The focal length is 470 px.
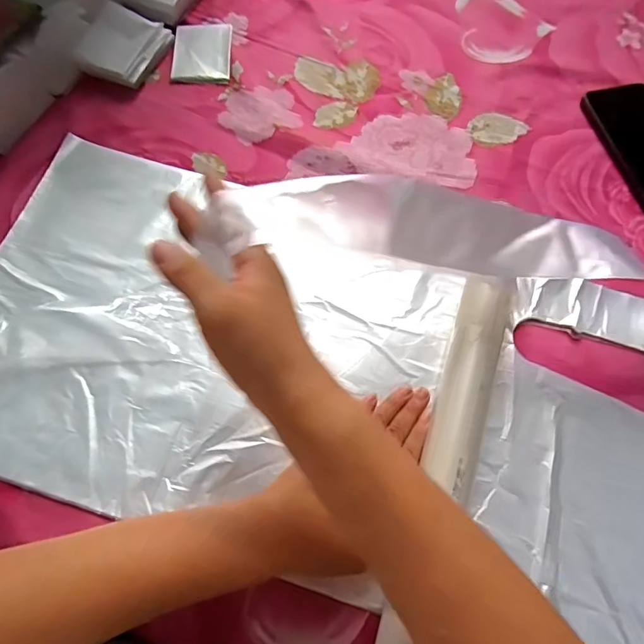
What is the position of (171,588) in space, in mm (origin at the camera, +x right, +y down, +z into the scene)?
(-88, 155, 270)

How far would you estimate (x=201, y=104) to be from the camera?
49.9cm

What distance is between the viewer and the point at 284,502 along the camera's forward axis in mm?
308

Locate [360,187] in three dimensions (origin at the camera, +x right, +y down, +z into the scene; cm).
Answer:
(2.3, -8.1, 28.0)

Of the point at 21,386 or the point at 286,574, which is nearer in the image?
the point at 286,574

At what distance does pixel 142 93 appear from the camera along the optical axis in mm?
500

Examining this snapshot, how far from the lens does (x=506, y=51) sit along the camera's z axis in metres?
0.539

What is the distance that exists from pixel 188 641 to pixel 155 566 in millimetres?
84

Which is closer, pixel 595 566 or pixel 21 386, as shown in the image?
pixel 595 566

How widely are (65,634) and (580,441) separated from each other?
36.4cm

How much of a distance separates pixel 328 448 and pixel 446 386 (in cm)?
16.0

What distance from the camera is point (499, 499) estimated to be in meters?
0.348

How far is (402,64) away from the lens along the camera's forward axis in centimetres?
52.8

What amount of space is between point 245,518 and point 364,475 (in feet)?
0.370

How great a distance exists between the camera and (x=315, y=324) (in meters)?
0.396

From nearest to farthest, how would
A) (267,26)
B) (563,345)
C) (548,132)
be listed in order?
(563,345) < (548,132) < (267,26)

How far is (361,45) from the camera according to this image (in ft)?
1.770

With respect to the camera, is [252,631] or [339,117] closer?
[252,631]

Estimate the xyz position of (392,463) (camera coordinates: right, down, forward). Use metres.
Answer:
(0.034, 0.069, 0.225)

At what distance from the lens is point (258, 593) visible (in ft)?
1.049

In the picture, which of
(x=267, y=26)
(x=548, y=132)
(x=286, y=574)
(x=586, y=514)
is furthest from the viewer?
(x=267, y=26)

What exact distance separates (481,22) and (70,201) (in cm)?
50.8

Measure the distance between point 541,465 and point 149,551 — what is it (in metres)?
0.282
